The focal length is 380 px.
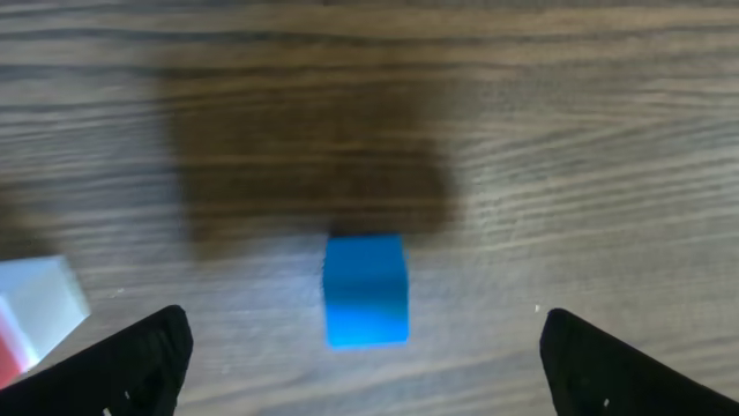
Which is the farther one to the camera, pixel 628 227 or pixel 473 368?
pixel 473 368

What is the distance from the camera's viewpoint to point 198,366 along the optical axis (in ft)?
0.501

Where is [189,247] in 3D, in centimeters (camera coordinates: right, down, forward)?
(-6.3, 1.3, 13.3)

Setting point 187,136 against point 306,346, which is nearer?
point 187,136

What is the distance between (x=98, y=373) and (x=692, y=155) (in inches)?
7.07

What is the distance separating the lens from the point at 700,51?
0.119 m

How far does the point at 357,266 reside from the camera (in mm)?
116

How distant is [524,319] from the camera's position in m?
0.151

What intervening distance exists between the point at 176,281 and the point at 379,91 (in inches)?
3.91

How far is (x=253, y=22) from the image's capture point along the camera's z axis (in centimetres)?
10.9

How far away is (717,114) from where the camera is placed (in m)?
0.125

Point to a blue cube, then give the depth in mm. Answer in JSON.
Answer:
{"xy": [366, 288], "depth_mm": 111}

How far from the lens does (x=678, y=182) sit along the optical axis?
5.22 inches

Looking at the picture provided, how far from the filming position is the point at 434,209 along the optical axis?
132 mm

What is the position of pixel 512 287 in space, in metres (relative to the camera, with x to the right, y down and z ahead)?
(0.056, 0.029, 0.145)

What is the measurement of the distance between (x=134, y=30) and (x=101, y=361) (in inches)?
3.56

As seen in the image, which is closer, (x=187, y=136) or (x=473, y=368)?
(x=187, y=136)

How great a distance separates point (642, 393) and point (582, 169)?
0.085m
